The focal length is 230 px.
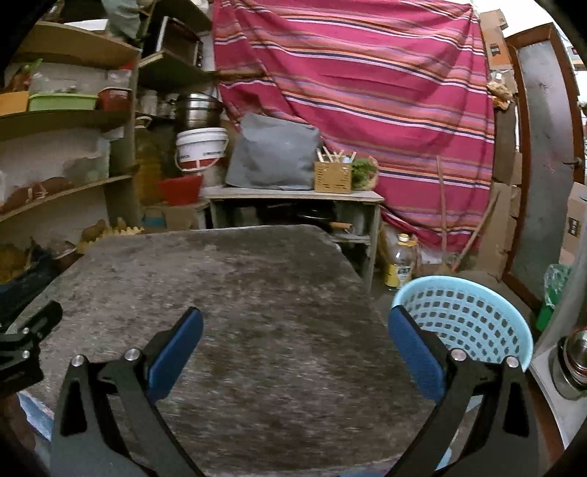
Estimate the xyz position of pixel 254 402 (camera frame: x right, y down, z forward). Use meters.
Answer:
(-0.037, 0.148, 0.167)

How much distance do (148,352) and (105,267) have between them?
0.524 m

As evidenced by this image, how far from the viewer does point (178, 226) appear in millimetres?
879

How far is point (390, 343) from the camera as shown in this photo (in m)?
0.227

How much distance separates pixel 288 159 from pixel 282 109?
1.390 feet

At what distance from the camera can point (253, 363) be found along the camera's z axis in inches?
8.46

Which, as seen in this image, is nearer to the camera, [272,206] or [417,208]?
[272,206]

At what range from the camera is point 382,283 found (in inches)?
48.39

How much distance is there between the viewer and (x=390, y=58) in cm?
88.7

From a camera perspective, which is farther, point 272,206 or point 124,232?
point 272,206

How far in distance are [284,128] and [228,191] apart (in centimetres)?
39.8

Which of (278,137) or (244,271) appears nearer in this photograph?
(244,271)

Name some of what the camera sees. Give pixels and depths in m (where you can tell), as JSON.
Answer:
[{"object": "bottle", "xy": [400, 261], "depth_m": 1.122}, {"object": "light blue perforated basket", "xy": [473, 323], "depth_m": 0.310}, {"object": "striped red cloth", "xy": [367, 92], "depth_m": 1.041}, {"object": "steel vessel", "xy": [576, 356]}, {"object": "low stand", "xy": [287, 193], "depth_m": 0.921}, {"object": "grey bag", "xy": [275, 158], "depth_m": 0.955}]

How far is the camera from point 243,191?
100.5cm

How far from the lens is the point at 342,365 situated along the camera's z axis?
207mm

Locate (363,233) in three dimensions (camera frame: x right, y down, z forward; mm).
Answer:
(306, -36, 981)

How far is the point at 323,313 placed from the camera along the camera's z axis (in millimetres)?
292

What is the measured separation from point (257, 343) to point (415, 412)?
190 millimetres
